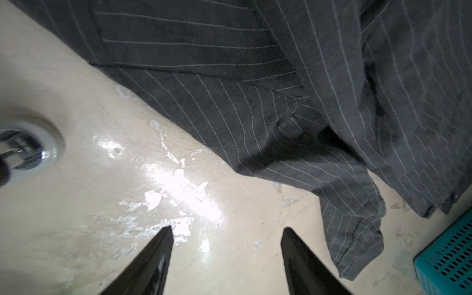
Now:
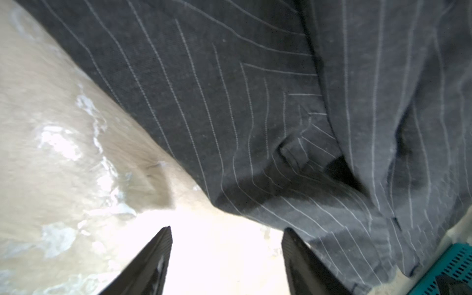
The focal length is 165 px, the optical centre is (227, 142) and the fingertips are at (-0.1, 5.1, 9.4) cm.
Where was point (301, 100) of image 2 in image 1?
[286, 92]
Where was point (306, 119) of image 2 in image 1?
[293, 104]
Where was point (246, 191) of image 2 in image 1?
[256, 160]
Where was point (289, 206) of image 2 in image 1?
[286, 166]
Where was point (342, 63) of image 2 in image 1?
[304, 68]
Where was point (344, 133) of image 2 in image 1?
[322, 109]
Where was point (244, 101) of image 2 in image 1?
[244, 104]
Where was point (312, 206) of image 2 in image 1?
[303, 164]
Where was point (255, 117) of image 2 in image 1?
[253, 112]
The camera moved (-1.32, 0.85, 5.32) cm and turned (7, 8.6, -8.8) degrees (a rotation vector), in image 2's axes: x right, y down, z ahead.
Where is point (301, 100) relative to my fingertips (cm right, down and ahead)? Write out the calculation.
Same point in image 1: (286, 92)
Lens distortion: small
Corrected for the turn = (286, 92) rotated by (-7, -8.6, 8.8) degrees = (263, 122)
Shift in x = 263 − 301 = -38 px
Pixels from centre = 263 − 227 = 36 px
Depth = (focal length × move right − pixels from centre × move ahead) ÷ shift = (165 × (-1.32) − 36 × 5.32) ÷ (-38) = (-217.8 − 191.52) ÷ (-38) = -409.32 ÷ (-38) = 10.8 cm
Right of the camera ≈ 4.9 cm
Down from the camera ≈ -2.6 cm
From the fingertips = (right, down, depth) − fingertips = (4.9, -2.6, 10.8) − (-0.1, 5.1, 9.4) = (5.0, -7.7, 1.4) cm
Would the fingertips close on that exact spot? no
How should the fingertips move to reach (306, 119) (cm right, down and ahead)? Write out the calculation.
Same point in image 1: (293, 104)
Lens distortion: small
Corrected for the turn = (293, 104) rotated by (-7, -8.6, 8.8) degrees = (268, 134)
Shift in x = 268 − 306 = -38 px
Pixels from centre = 268 − 227 = 41 px
Depth = (focal length × move right − pixels from centre × move ahead) ÷ shift = (165 × (-1.32) − 41 × 5.32) ÷ (-38) = (-217.8 − 218.12) ÷ (-38) = -435.92 ÷ (-38) = 11.5 cm
Right of the camera = (x − centre x) × depth ÷ focal length = (306 − 227) × 11.5 ÷ 165 = 5.5 cm
Down from the camera = (y − centre y) × depth ÷ focal length = (119 − 142) × 11.5 ÷ 165 = -1.6 cm
From the fingertips = (right, down, depth) − fingertips = (5.5, -1.6, 11.5) − (-0.1, 5.1, 9.4) = (5.6, -6.7, 2.1) cm
Would the fingertips close on that exact spot? no
